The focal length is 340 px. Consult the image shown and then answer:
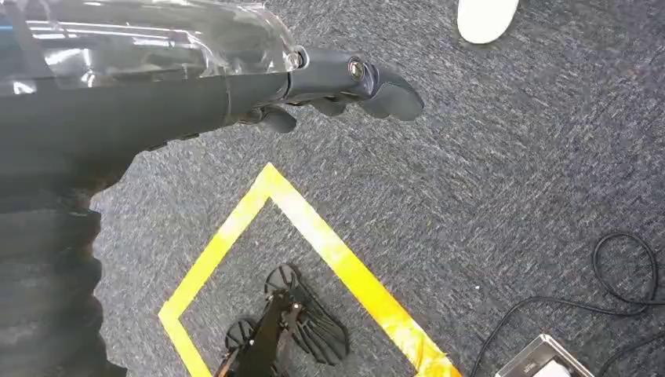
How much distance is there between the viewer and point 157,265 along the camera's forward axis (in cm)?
94.3

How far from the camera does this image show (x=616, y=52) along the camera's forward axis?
0.501m

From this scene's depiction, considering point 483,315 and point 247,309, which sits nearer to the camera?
point 483,315

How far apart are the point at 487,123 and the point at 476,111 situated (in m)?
0.029

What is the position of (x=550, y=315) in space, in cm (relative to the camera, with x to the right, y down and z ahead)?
(33.3, 19.0, 51.5)

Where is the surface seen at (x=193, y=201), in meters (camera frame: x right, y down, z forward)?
(-0.362, 0.028, 0.890)

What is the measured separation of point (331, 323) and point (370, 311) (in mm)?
83

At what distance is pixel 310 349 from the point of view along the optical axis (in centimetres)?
67.1

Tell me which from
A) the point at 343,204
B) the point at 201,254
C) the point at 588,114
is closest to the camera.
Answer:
the point at 588,114

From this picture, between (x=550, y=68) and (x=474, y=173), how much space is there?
200 mm

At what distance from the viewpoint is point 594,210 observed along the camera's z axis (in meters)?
0.501

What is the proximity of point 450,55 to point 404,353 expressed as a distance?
54.2cm

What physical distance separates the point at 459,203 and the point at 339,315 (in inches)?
12.34

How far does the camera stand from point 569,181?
1.692ft

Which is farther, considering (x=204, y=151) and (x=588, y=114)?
(x=204, y=151)

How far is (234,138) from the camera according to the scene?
835 mm

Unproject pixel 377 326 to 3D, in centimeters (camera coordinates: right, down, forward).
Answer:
(8.6, 25.4, 63.6)

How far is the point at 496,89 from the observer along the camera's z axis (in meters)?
0.569

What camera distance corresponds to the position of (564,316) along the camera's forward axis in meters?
0.506

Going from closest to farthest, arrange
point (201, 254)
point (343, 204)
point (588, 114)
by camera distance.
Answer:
point (588, 114)
point (343, 204)
point (201, 254)

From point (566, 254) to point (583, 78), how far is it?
26.9 centimetres

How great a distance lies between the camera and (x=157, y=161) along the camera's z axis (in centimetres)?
96.6

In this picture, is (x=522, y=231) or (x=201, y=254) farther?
(x=201, y=254)
